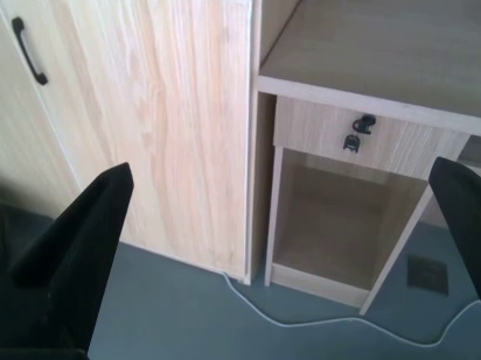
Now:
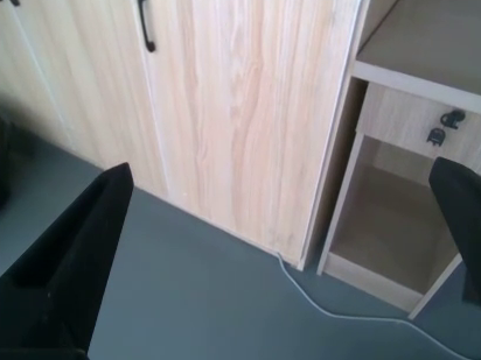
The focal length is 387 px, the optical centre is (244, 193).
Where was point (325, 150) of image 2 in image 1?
[246, 167]
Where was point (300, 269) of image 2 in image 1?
[248, 284]
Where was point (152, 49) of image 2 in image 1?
[43, 81]
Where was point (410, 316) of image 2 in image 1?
[361, 312]
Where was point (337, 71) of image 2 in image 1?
[243, 87]
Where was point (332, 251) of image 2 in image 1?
[275, 261]
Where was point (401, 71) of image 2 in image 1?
[305, 82]
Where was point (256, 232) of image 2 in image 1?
[195, 254]
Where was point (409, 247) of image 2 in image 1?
[350, 244]
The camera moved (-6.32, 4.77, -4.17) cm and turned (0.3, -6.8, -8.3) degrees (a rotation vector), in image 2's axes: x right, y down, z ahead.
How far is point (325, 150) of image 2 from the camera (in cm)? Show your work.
In image 1: (246, 167)
Lens distortion: small
With the camera's turn undone = (246, 167) rotated by (-0.3, 6.8, 8.3) degrees = (296, 173)
Shift in x = 296 - 325 = -29 px
Pixels from centre = 296 - 244 = 52 px
Depth = (focal length * move right - pixels from centre * move ahead) / shift = (387 * (-6.32) - 52 * (-4.17)) / (-29) = (-2445.84 - (-216.84)) / (-29) = -2229 / (-29) = 76.9 cm
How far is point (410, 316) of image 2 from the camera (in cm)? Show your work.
In image 1: (361, 312)
Lens distortion: small
With the camera's turn undone = (361, 312) rotated by (-0.3, 6.8, 8.3) degrees = (394, 339)
Shift in y = 339 - 316 = 23 px
Pixels from centre = 339 - 193 = 146 px
Depth = (focal length * move down - pixels from centre * move ahead) / shift = (387 * 4.77 - 146 * (-4.17)) / 23 = (1845.99 - (-608.82)) / 23 = 2454.81 / 23 = 106.7 cm
